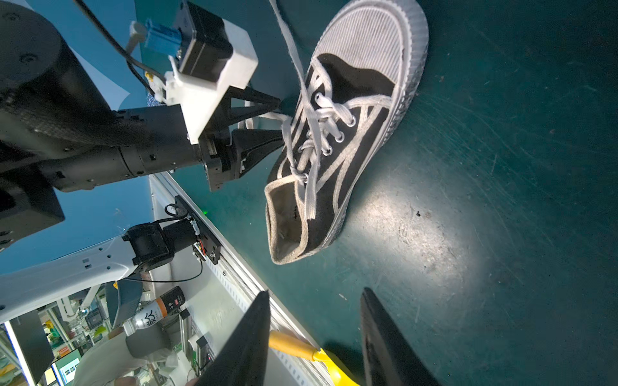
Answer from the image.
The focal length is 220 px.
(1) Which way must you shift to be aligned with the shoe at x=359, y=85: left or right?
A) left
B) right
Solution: B
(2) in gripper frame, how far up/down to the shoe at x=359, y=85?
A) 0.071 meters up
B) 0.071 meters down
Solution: A
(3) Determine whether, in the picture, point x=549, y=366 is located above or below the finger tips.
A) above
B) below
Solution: B
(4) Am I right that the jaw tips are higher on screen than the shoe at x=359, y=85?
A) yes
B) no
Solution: B
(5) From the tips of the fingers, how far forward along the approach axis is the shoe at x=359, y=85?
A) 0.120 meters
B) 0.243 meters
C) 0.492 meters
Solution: A
